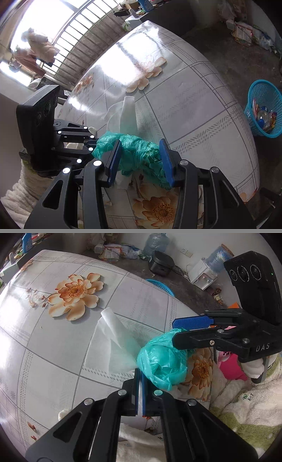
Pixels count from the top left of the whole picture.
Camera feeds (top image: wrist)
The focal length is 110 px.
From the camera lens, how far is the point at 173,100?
0.159 metres

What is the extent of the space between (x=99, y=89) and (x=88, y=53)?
217.5cm

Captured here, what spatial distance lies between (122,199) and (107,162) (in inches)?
5.21

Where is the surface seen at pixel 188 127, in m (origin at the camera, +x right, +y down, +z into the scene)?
(0.064, 0.015, 0.134)

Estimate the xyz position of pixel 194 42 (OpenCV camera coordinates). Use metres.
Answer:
(0.491, -0.676, 0.725)

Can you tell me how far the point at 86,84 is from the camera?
0.382 metres

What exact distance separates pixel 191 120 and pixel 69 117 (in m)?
0.441

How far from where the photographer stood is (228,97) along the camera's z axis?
0.377 ft

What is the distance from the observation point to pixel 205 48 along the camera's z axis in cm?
64.6

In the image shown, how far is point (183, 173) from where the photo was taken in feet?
0.208

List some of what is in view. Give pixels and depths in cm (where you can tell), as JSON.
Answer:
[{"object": "thin white tissue sheet", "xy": [126, 114], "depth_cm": 17.0}, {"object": "crumpled teal plastic bag", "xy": [139, 151], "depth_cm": 10.9}, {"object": "blue mesh basket", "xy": [264, 109]}]

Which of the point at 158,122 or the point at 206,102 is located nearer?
the point at 206,102

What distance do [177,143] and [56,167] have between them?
158mm

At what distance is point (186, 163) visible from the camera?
0.069m

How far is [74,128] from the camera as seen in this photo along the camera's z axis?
15.5 cm

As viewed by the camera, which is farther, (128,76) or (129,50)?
(129,50)

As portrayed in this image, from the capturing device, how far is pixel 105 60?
1.162 feet

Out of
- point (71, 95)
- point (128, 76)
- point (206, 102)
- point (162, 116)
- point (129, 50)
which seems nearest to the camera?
point (206, 102)
